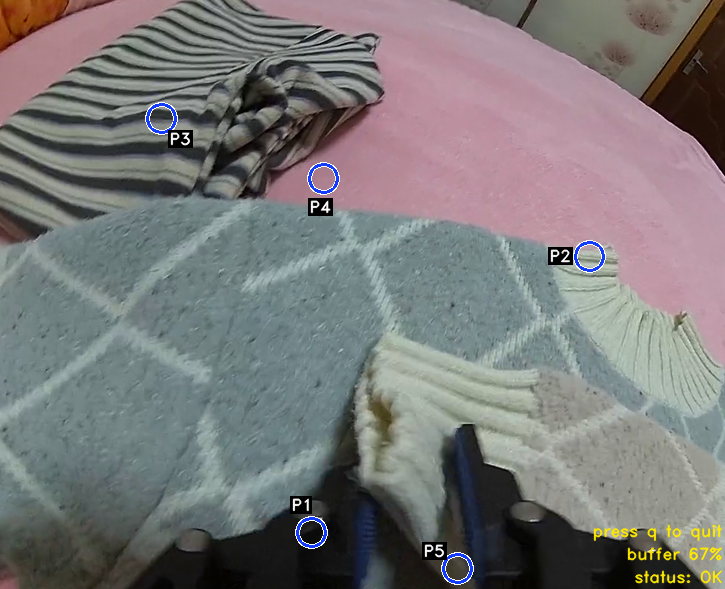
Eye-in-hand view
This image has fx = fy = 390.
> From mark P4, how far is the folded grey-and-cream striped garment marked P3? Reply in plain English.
My estimate is 0.097 metres.
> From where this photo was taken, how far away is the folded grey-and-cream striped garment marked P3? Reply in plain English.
It's roughly 0.152 metres from the lens.
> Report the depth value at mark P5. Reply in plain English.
0.088 metres, roughly.
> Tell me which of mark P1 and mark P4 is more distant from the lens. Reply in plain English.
That's mark P4.
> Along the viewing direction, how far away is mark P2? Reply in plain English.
Mark P2 sits about 0.196 metres away.
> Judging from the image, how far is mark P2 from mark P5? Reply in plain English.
I'd say 0.180 metres.
